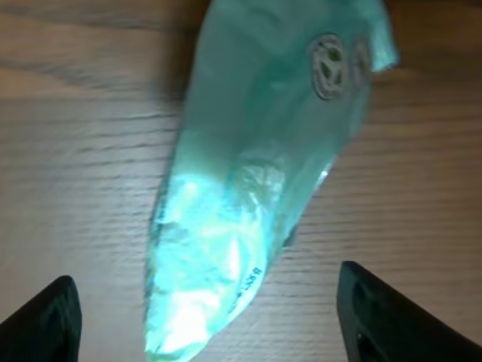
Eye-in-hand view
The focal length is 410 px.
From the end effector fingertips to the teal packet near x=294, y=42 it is 6.4 cm.
